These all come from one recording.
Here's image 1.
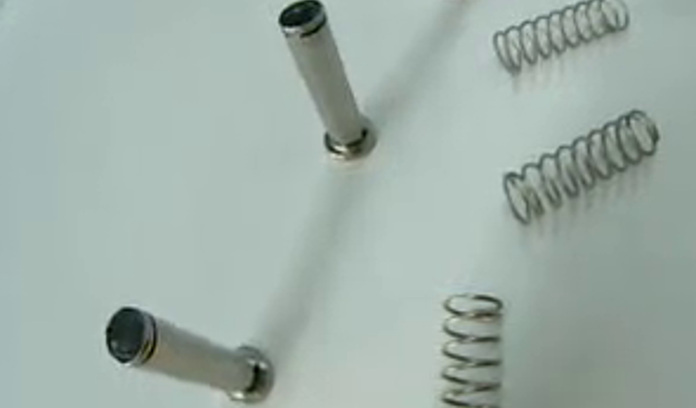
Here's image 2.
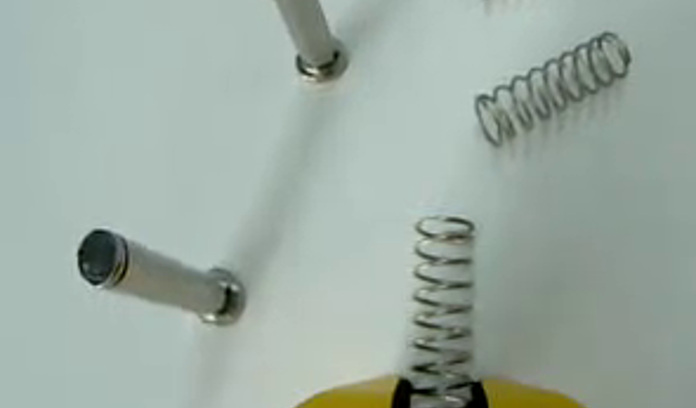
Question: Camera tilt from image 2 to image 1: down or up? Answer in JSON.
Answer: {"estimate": "up"}

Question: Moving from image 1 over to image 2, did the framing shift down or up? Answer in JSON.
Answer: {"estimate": "down"}

